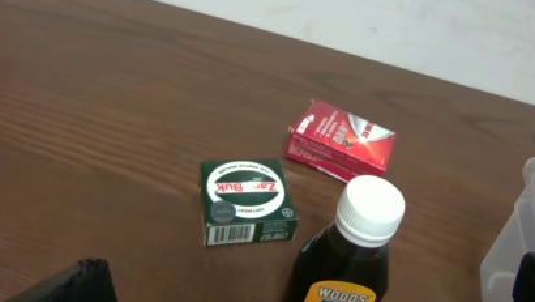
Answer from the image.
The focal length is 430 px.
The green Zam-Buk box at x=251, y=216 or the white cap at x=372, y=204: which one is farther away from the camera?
green Zam-Buk box
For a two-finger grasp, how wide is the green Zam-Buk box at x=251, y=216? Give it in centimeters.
6.1
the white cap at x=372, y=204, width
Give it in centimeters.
2.8
